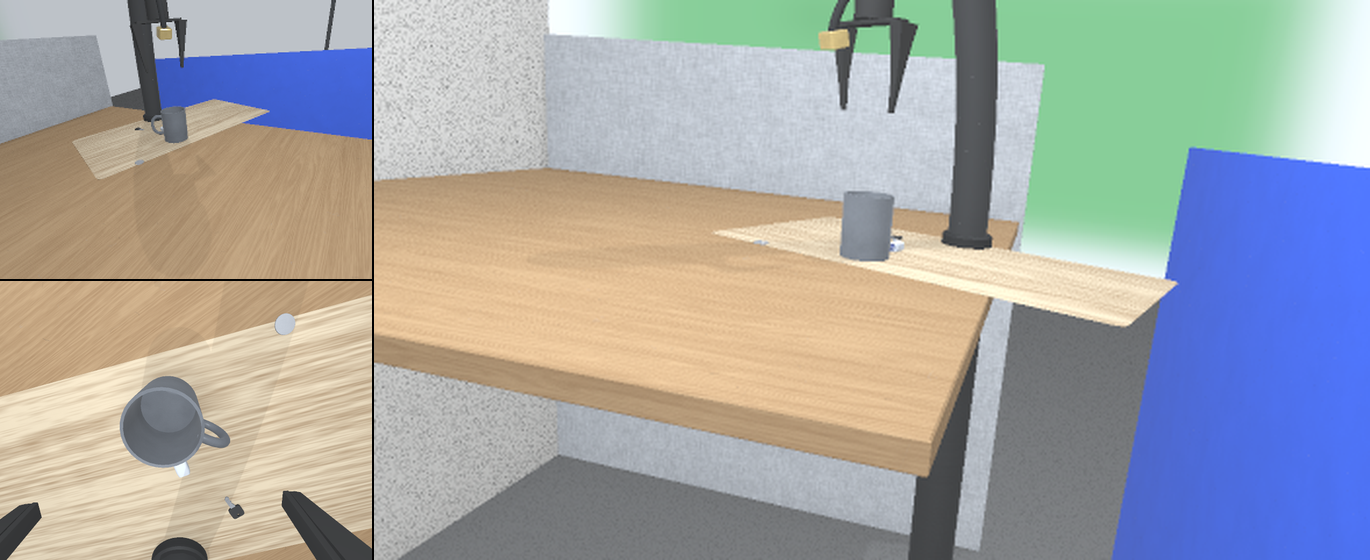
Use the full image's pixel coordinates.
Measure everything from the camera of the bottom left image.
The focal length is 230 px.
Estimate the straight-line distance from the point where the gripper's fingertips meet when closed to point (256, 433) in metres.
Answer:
0.245

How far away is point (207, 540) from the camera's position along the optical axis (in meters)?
0.362

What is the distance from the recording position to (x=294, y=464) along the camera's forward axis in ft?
1.072

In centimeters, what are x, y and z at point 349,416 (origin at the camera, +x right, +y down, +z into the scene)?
(21.7, -0.5, 30.8)

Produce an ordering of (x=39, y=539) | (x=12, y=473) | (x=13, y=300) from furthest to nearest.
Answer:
(x=39, y=539) > (x=12, y=473) > (x=13, y=300)

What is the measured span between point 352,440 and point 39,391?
1.369 feet

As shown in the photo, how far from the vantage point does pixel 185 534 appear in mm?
358

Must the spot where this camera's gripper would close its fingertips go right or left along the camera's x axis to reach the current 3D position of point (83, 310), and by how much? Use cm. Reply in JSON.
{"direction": "left", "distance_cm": 10.9}

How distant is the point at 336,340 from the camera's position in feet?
0.919

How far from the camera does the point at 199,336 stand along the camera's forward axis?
278mm

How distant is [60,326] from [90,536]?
11.86 inches

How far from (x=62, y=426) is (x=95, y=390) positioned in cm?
6.8

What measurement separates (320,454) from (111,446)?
289mm

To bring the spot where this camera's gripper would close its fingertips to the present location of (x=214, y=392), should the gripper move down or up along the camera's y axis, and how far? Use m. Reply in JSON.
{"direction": "up", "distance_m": 0.068}

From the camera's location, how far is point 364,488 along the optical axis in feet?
1.114

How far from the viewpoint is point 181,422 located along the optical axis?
303mm

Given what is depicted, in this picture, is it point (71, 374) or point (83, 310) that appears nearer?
point (83, 310)

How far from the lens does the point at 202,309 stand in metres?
0.269

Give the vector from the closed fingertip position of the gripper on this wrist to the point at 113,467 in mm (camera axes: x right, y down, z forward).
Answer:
(-92, 32, 232)

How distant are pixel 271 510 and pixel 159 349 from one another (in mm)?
281

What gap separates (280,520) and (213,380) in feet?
0.783

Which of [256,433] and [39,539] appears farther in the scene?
[39,539]

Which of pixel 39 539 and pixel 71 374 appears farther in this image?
pixel 39 539

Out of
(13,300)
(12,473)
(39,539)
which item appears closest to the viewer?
(13,300)

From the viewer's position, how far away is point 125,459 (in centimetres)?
32.1

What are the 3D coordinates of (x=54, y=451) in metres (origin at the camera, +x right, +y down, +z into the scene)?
(-0.179, 0.042, 0.316)

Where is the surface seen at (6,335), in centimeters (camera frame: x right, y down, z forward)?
(-21.2, -10.0, 27.4)
